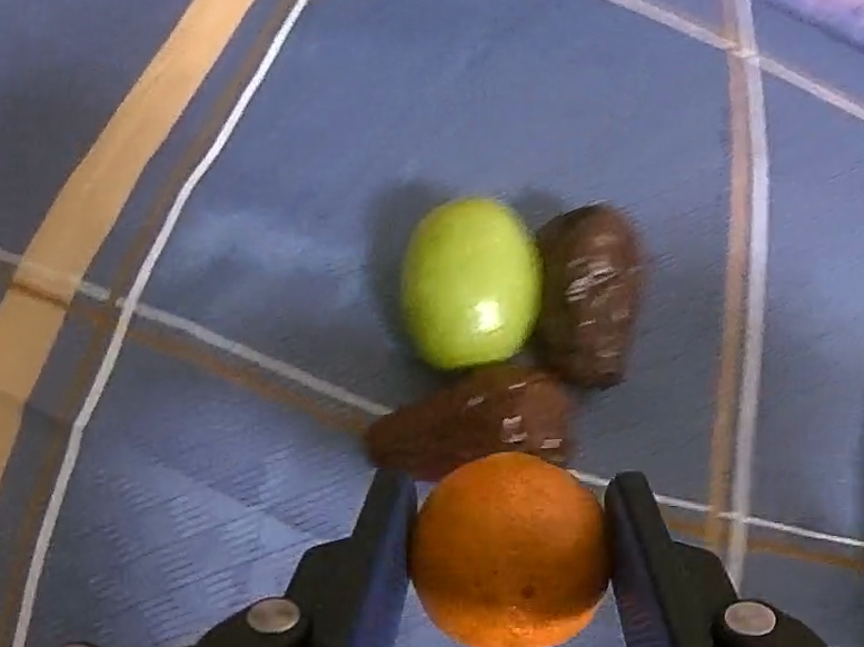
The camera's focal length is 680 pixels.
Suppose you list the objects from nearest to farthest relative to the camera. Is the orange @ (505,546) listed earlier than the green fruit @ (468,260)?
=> yes
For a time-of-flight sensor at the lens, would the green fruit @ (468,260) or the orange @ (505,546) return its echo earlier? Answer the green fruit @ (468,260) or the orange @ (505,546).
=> the orange
